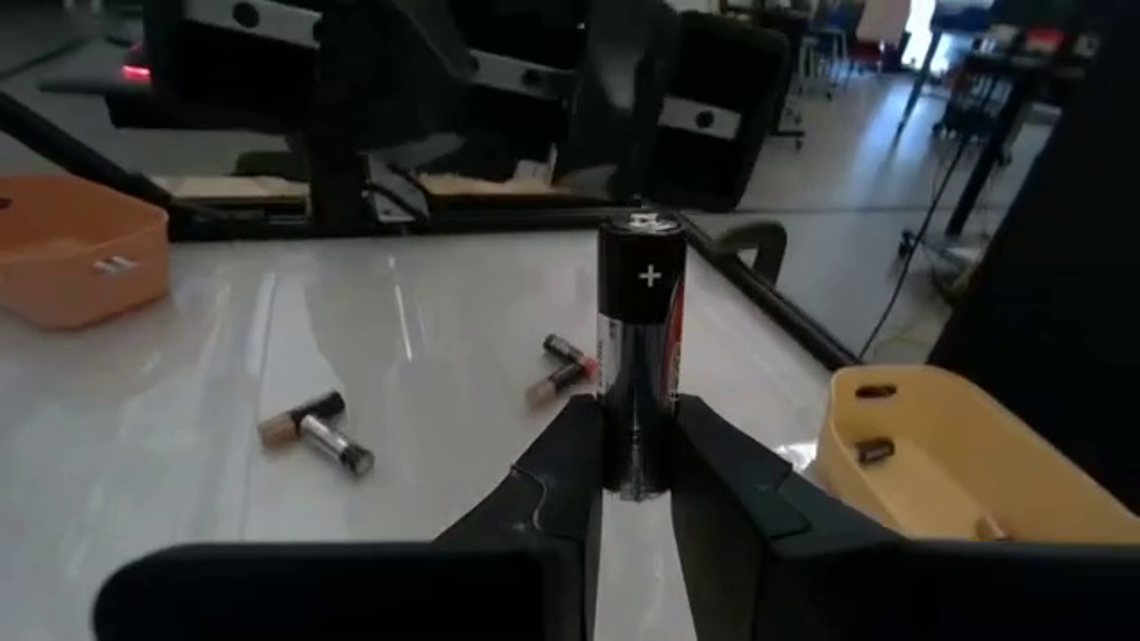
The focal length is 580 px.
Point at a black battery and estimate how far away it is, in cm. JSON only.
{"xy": [643, 246], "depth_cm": 8.6}
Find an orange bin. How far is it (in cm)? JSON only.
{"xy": [109, 223], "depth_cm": 46.3}
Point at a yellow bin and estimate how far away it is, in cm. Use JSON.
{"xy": [975, 483], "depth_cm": 35.0}
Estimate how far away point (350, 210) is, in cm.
56.0
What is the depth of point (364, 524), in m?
0.297
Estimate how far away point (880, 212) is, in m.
3.416
